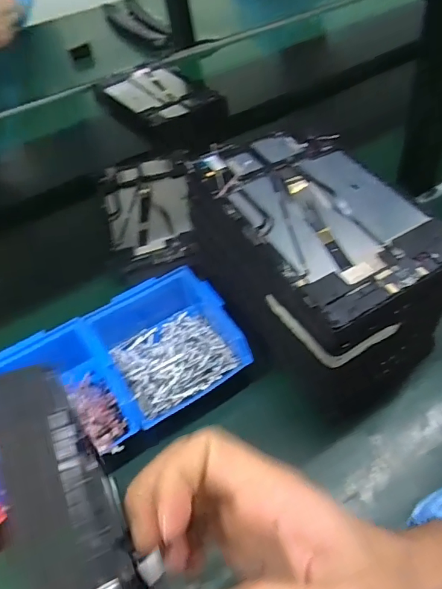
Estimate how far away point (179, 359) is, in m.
0.449
